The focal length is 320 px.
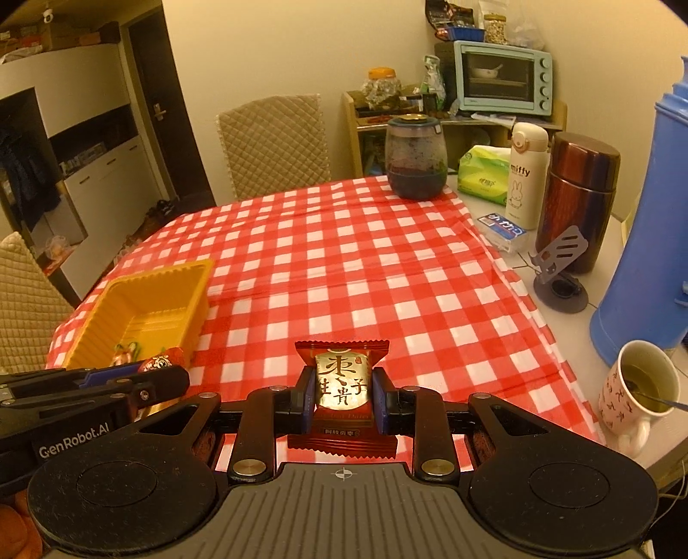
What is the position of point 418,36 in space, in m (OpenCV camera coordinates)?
(0.340, -1.176, 1.066)

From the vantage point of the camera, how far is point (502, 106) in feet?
3.336

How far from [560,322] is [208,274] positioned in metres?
0.479

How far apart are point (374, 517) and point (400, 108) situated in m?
1.361

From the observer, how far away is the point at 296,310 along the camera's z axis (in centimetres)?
43.2

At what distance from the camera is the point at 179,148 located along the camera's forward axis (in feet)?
9.111

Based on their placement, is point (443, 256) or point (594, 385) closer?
point (594, 385)

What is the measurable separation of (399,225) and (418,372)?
309mm

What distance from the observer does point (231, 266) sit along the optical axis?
54.1cm

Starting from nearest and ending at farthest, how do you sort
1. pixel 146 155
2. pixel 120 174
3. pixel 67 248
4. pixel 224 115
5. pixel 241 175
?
pixel 224 115 → pixel 241 175 → pixel 67 248 → pixel 120 174 → pixel 146 155

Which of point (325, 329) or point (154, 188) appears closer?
point (325, 329)

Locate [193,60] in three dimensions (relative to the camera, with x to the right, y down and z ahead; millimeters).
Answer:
(-698, -1104, 1078)

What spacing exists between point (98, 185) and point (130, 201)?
0.457 metres

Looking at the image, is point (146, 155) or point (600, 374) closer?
point (600, 374)

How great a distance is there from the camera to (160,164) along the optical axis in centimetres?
278.0

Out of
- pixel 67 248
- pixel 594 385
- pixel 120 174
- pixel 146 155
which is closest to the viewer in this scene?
pixel 594 385

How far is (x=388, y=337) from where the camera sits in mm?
377

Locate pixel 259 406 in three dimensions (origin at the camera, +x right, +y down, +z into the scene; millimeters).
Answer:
(-23, 31, 85)

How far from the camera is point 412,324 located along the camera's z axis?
38.5cm

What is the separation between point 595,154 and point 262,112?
1.186 meters

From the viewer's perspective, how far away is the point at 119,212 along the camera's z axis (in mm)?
2249

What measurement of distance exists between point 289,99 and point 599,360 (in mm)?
1289

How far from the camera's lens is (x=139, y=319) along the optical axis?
0.463m
